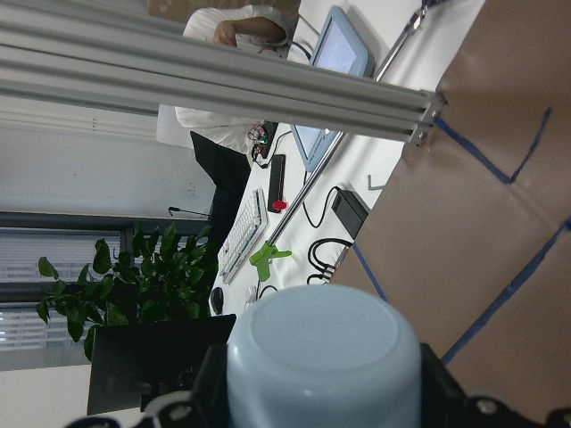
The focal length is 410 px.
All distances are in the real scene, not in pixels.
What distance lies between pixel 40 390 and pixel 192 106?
2.50 m

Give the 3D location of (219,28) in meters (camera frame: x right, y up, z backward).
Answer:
(-0.225, 0.620, -1.382)

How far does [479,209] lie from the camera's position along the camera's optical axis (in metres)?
0.47

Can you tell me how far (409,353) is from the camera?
0.12 meters

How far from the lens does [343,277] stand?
0.71 m

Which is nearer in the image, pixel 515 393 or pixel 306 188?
pixel 515 393

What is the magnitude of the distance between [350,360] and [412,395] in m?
0.02

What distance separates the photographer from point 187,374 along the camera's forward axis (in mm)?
1130

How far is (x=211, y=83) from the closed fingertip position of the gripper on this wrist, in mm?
324

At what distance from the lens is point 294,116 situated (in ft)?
1.51

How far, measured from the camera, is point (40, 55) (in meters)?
0.35

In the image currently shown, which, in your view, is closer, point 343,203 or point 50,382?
point 343,203

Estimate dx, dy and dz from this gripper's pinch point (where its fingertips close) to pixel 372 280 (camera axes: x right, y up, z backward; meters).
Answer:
(0.119, -0.045, -0.478)

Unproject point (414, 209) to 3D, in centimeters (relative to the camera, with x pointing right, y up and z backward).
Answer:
(17.1, 0.5, -56.0)

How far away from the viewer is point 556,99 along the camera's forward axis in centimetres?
39.4

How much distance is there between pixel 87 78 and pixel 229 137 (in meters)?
1.28

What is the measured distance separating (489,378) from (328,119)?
334 mm

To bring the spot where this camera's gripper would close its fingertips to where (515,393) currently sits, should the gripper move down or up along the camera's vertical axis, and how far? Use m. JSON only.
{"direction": "down", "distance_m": 0.124}

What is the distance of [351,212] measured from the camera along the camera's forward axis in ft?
2.55

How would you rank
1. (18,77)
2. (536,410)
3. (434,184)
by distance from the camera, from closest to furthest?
(18,77) → (536,410) → (434,184)

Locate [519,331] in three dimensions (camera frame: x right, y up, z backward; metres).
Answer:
(0.233, -0.118, -0.416)

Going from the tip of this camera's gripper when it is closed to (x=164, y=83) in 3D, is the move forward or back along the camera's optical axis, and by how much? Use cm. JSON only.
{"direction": "forward", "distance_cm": 23.5}

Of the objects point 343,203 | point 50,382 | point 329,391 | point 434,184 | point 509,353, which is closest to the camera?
point 329,391

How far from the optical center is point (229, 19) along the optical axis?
1.41 meters

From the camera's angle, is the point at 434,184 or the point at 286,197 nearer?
the point at 434,184

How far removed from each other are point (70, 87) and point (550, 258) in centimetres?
47.1

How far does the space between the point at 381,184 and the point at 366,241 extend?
13.8cm
